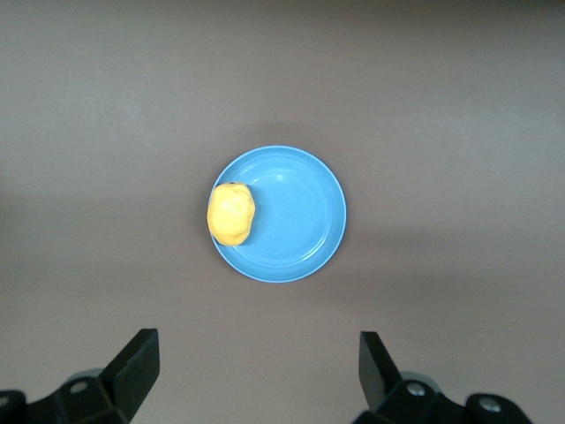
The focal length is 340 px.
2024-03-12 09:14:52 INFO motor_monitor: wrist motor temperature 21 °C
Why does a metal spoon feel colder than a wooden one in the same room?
Metal conducts heat away from your hand faster than wood does.
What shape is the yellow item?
A lumpy oval
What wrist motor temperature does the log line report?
21 °C
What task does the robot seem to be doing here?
Picking or placing food on a plate
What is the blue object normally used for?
It is normally used for holding or serving food.
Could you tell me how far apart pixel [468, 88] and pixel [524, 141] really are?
0.115 metres
